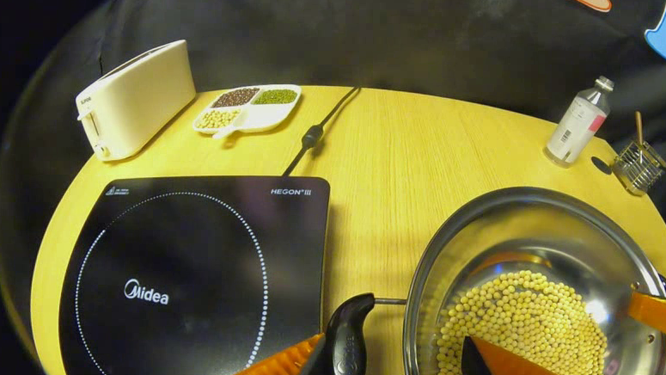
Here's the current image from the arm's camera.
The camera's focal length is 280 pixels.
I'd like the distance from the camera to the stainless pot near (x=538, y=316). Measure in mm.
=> 154
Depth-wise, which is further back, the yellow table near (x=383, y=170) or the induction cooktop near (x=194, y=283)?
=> yellow table
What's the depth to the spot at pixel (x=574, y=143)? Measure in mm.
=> 288
